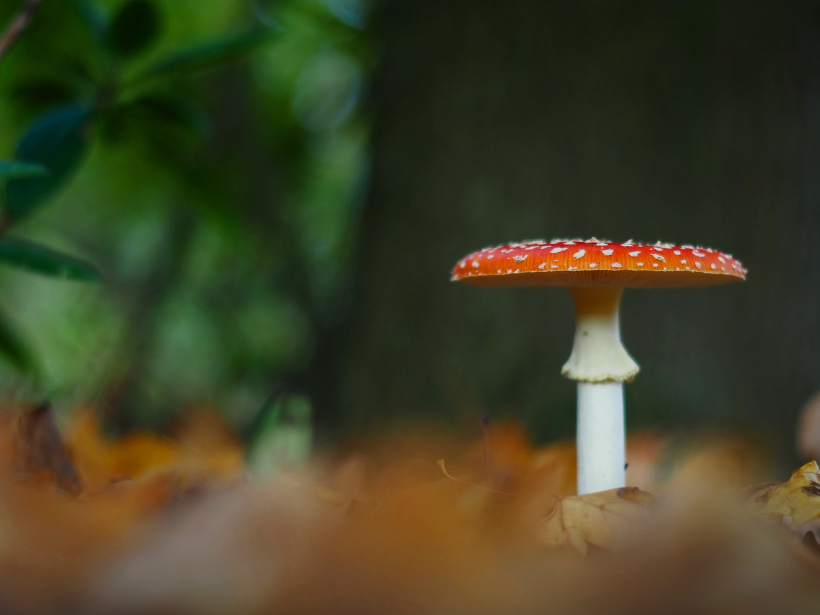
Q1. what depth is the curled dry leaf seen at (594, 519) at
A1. 309 mm

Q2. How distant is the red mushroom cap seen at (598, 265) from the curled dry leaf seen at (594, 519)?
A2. 114 mm

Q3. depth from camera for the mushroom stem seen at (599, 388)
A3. 417 mm

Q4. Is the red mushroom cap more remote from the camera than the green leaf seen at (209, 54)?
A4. no

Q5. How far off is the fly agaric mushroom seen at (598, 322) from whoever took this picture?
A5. 420 mm

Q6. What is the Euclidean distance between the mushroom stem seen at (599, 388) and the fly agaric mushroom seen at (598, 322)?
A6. 36 mm

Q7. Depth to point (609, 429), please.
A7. 406 mm

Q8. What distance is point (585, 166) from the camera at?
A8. 644 mm

